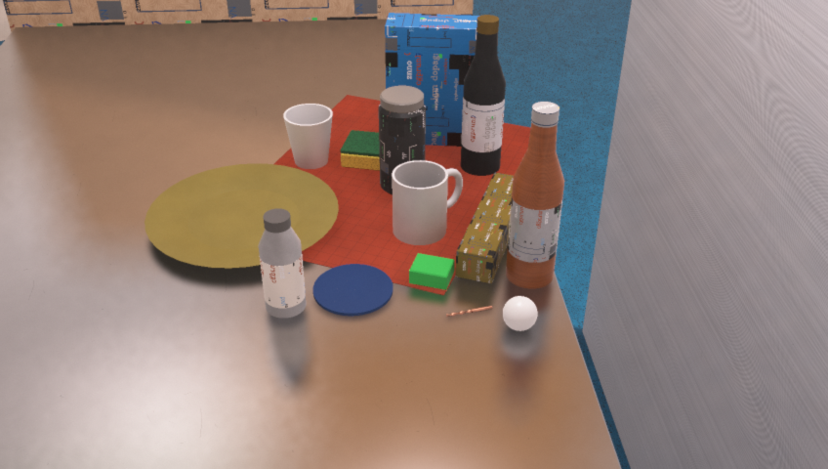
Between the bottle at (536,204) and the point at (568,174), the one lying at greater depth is the point at (568,174).
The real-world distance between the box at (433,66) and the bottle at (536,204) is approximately 0.38 metres.
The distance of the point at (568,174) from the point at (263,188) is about 2.00 metres.
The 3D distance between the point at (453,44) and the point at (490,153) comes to 0.17 metres.
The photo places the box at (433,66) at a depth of 1.29 metres.
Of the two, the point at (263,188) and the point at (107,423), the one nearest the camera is the point at (107,423).
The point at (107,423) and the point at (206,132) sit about 0.63 metres from each other.
